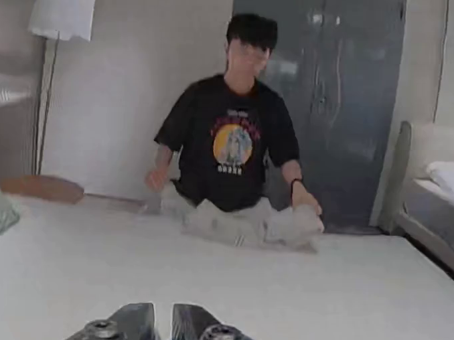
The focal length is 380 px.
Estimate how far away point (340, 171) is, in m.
2.903
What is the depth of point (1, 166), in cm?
218.3
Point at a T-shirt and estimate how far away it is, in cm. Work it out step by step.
Location: (221, 130)
Opposite edges: (179, 190), (273, 90)
Size in pixels = √((273 − 179)² + (190 − 90)²) = 137 px
True size ≈ 56.7 cm
Depth = focal length × true size / size in pixels = 380 × 56.7 / 137 = 157.3 cm
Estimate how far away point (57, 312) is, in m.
0.723
